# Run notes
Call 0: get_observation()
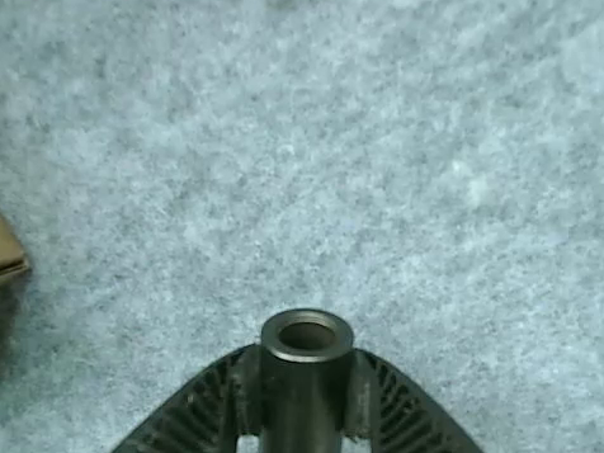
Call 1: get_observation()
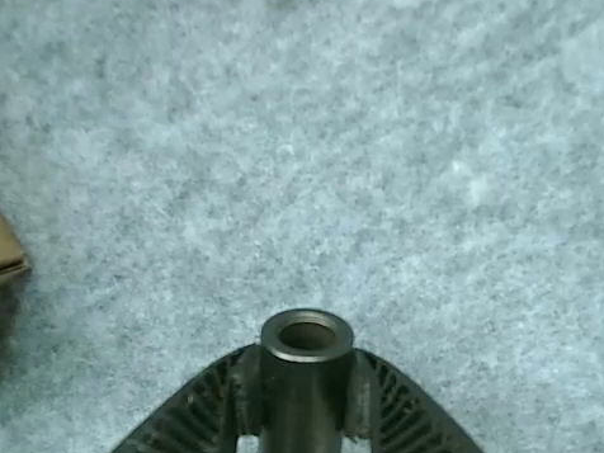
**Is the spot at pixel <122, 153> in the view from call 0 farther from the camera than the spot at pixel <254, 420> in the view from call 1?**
yes

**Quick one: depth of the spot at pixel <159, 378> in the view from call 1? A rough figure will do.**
0.16 metres

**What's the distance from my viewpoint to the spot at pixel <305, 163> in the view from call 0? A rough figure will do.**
0.14 metres

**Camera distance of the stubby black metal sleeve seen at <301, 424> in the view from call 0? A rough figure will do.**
0.11 metres

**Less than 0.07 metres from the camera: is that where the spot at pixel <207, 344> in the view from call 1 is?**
no

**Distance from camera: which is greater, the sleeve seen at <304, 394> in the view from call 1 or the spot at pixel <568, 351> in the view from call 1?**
the spot at pixel <568, 351> in the view from call 1

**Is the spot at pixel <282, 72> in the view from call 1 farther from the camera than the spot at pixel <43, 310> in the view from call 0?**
no

